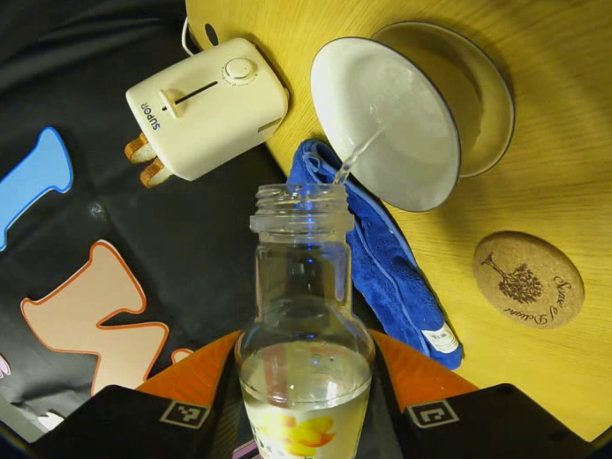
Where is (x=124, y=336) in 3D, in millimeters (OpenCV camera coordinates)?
(-307, 210, 377)

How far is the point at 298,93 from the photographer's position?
25.4cm

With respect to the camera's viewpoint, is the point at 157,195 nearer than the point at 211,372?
No

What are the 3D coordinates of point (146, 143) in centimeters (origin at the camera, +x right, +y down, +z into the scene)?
(-18.8, -11.3, 28.0)

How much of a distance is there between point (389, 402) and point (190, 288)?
1.321 ft

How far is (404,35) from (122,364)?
603mm

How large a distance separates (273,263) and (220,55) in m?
0.234

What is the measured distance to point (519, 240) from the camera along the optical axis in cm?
14.3

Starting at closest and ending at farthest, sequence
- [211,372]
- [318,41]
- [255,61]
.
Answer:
[211,372] → [318,41] → [255,61]

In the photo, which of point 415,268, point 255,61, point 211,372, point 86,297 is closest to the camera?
point 211,372

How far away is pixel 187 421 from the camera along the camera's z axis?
0.191ft

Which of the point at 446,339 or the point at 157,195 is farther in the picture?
the point at 157,195

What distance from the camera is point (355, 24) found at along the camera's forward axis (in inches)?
5.28

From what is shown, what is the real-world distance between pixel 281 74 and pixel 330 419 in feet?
1.021

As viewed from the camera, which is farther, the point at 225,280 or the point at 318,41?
the point at 225,280

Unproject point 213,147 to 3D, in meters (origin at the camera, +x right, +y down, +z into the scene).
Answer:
(-0.088, -0.087, 0.247)

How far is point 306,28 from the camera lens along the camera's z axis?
17.2 cm

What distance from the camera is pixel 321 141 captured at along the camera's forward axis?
268 mm

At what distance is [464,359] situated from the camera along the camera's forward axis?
0.321 meters

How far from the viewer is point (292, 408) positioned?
0.087 meters

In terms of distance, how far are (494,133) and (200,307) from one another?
45.0cm

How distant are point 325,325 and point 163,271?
388 mm

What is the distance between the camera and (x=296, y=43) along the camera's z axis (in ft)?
0.643
